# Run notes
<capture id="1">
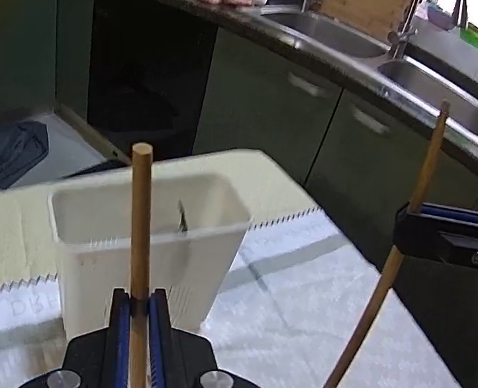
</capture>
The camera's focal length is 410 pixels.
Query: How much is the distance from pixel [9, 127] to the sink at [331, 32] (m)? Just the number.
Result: 1.48
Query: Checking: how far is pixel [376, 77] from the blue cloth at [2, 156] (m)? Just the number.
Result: 1.48
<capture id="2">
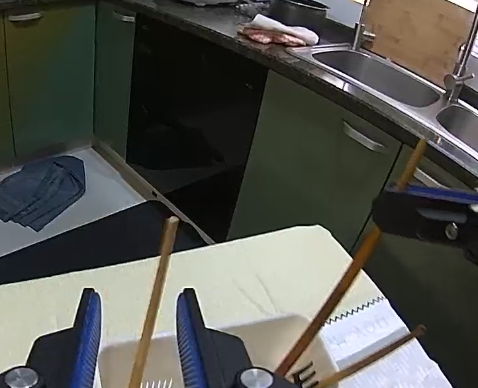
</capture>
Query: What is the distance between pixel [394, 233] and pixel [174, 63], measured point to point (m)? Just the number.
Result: 1.23
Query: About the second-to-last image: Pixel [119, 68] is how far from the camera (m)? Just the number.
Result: 1.42
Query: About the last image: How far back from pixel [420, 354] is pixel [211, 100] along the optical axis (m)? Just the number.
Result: 0.77
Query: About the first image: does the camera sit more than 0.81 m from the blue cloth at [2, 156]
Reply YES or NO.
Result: YES
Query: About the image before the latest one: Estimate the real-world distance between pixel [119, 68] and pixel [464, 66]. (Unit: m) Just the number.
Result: 1.25
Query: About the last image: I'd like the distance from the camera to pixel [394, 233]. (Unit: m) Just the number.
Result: 0.17
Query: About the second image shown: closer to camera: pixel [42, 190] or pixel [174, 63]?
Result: pixel [174, 63]
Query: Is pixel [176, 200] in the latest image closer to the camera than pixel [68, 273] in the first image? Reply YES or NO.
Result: NO
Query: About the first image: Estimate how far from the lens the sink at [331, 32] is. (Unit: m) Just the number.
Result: 1.25
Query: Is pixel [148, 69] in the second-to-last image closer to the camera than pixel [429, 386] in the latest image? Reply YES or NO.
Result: NO
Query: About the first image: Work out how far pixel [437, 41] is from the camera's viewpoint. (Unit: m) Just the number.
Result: 1.22
